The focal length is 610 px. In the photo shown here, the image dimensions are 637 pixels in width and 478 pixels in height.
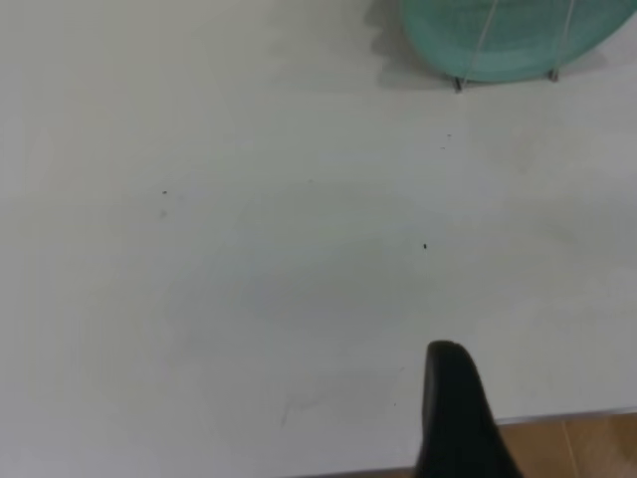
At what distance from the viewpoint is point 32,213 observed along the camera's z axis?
500mm

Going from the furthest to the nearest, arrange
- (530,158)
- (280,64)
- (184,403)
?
(280,64) > (530,158) > (184,403)

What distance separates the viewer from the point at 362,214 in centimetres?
48.2

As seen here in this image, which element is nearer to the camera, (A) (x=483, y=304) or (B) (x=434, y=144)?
(A) (x=483, y=304)

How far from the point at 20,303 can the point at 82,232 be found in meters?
0.070

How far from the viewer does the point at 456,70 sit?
0.520 metres

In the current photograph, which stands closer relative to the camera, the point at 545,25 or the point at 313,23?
the point at 545,25

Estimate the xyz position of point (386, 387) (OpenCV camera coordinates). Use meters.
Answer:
(0.042, 0.097, 0.419)

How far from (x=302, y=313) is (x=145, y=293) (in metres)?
0.120

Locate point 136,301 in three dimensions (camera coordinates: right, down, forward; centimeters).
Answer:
(-14.2, 4.1, 46.0)

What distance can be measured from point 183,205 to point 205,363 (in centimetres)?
13.5

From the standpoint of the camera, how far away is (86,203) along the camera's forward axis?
501 mm

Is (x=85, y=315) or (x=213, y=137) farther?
(x=213, y=137)

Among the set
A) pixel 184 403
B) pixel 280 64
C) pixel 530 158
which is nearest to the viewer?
pixel 184 403

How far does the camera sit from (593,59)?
0.538 m

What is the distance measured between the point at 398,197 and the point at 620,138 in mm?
187

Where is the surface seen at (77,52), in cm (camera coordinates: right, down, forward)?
(-23.3, -18.2, 57.7)

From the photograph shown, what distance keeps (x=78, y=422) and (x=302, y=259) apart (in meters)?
0.193

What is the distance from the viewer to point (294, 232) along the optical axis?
1.570 feet

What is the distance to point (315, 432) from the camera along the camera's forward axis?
0.409 m

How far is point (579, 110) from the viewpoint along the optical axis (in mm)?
514

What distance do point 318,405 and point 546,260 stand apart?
0.652 ft

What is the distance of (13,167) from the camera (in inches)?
20.53
